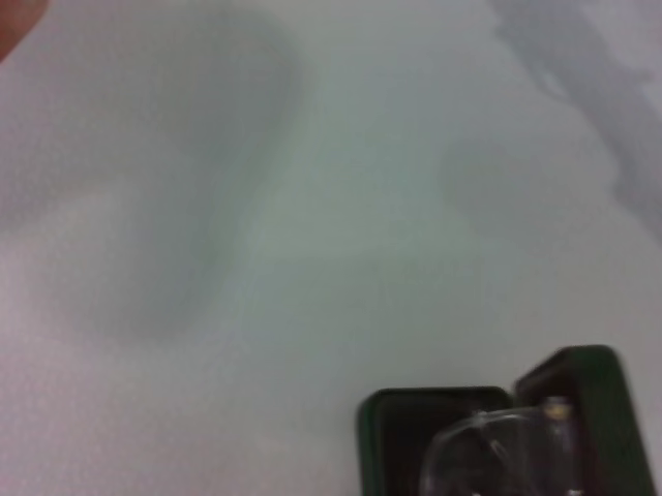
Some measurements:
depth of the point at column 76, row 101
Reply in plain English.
About 27.2 cm.
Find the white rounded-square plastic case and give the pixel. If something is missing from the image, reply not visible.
not visible
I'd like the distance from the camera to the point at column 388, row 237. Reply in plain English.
The point at column 388, row 237 sits about 29.3 cm away.
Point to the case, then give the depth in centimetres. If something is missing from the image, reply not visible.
column 385, row 435, 23.4 cm
